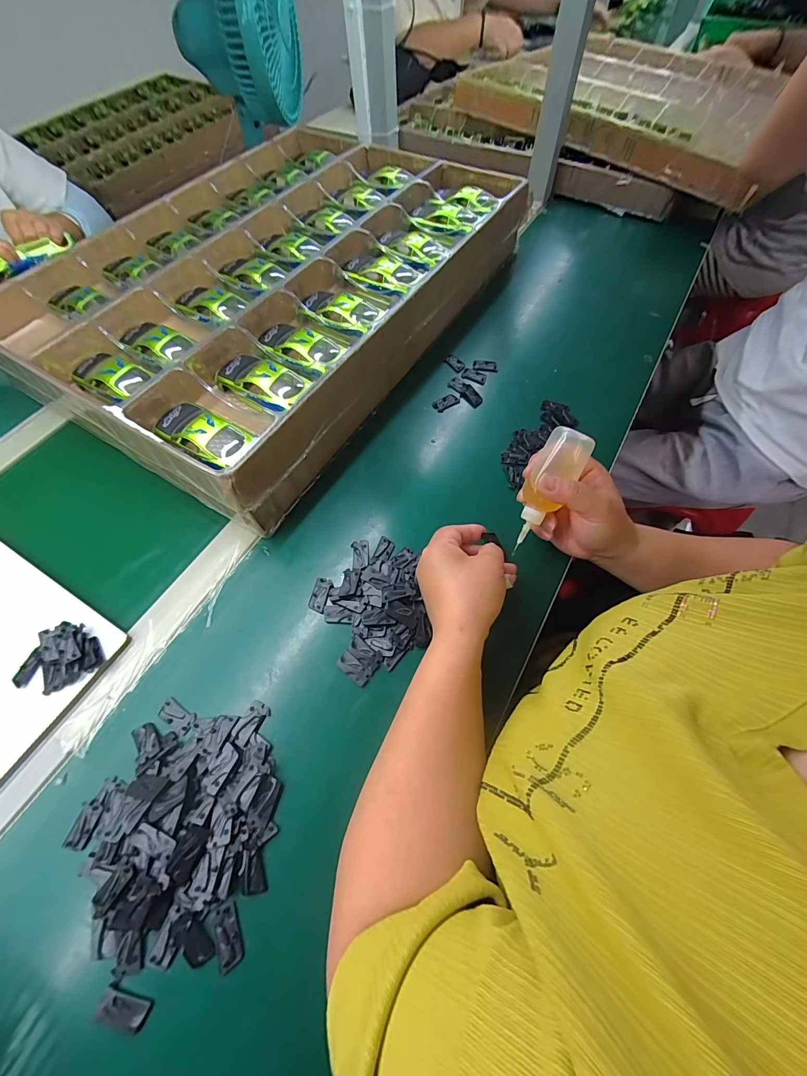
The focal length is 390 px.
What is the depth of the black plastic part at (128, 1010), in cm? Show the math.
Edges: (100, 1002), (147, 1019)
Actual span ≈ 3.4 cm
Apparent span = sqrt((147 - 100)^2 + (1019 - 1002)^2) = 50 px
Depth = focal length * actual span / apparent span = 390 * 3.4 / 50 = 26.5 cm
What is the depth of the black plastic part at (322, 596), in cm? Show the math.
Edges: (326, 578), (314, 611)
Actual span ≈ 3.6 cm
Apparent span = sqrt((326 - 314)^2 + (611 - 578)^2) = 35 px
Depth = focal length * actual span / apparent span = 390 * 3.6 / 35 = 40.1 cm
